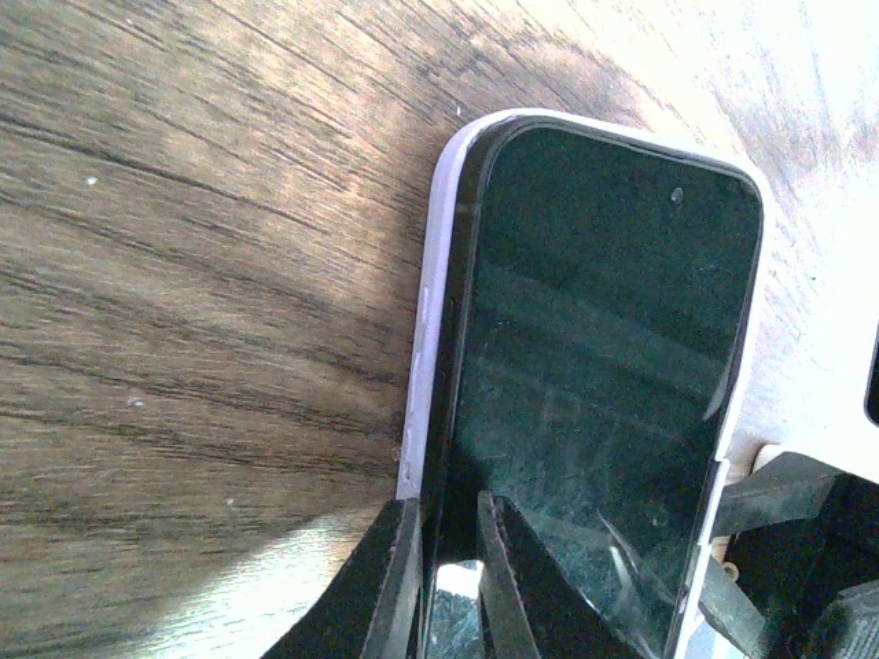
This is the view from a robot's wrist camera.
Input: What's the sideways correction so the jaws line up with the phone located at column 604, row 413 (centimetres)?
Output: Estimate: 3.2 cm to the right.
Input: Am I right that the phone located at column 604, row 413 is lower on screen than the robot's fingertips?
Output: No.
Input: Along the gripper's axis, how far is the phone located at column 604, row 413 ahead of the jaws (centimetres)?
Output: About 2.1 cm along the axis.
